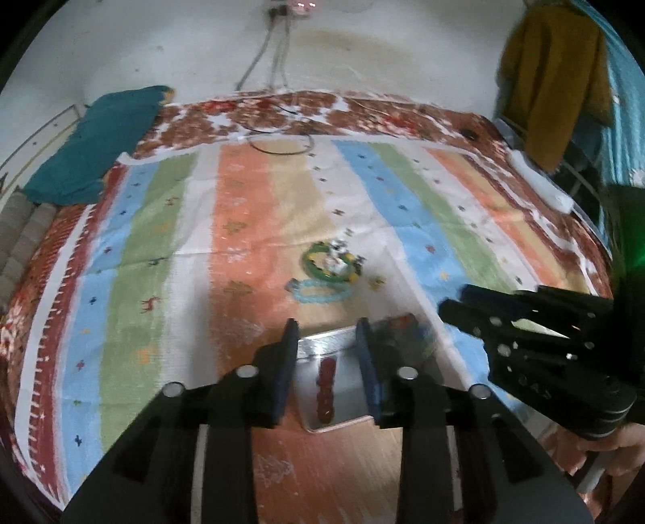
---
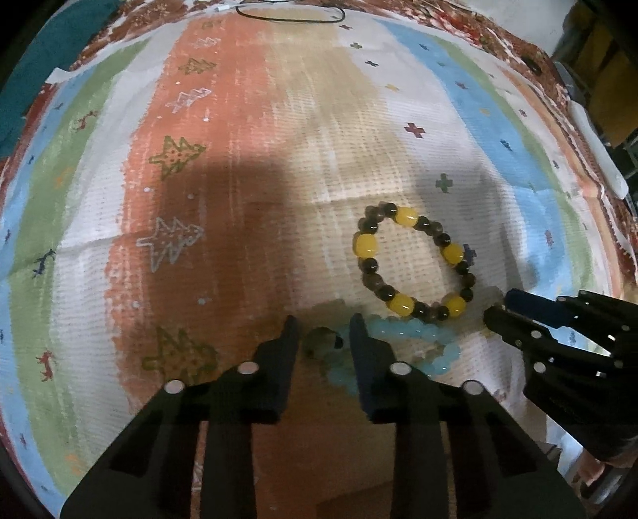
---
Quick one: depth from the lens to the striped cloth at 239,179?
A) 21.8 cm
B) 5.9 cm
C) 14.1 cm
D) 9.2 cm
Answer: C
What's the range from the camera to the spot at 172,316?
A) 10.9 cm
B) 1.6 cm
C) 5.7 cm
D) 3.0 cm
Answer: A
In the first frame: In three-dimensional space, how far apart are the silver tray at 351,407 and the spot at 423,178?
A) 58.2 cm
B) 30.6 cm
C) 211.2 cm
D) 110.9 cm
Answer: A
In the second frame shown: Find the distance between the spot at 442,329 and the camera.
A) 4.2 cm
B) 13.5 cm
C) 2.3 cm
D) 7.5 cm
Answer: B
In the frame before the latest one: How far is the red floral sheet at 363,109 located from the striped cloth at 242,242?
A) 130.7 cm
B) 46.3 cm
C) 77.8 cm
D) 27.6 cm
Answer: C
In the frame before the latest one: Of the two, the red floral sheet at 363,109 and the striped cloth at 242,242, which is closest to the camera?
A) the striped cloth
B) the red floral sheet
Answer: A
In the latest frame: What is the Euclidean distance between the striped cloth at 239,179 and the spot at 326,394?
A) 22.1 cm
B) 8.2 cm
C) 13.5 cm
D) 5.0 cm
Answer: C
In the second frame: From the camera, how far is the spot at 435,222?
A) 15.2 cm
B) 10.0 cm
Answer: A
